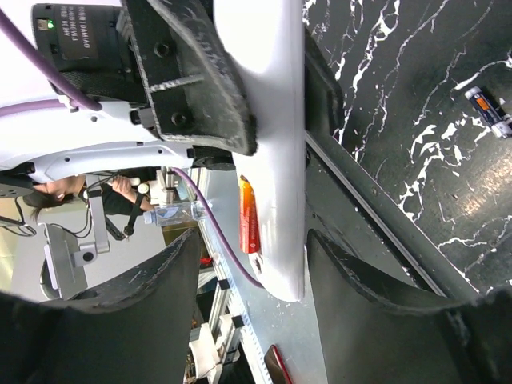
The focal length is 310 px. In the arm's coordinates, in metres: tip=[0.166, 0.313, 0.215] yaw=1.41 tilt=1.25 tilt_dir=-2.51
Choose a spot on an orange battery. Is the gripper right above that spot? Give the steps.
Orange battery: at (250, 227)
Going straight down, the gripper lands at: (498, 204)
Offset right in the image ≈ 0.011 m (measured parallel to the ground, though from here the point appears left of the landing spot)
Offset up in the image ≈ 0.007 m (measured parallel to the ground, though from here the point appears below the landing spot)
Image right, in the arm's axes = (cos(yaw), sin(yaw)) = (cos(1.41), sin(1.41)) = (0.160, 0.987)
Image up, in the arm's axes = (-sin(yaw), cos(yaw)) = (-0.987, 0.160)
Move = offset right × image right + offset up × image up = 0.011 × (0.160, 0.987) + 0.007 × (-0.987, 0.160) = (-0.005, 0.012) m
Goal = tip + move = (0.166, 0.313) + (-0.005, 0.012) = (0.161, 0.325) m
Distance to move = √((-0.005)² + 0.012²) = 0.013 m
Lined up (within 0.02 m)? 0.013 < 0.02, so yes
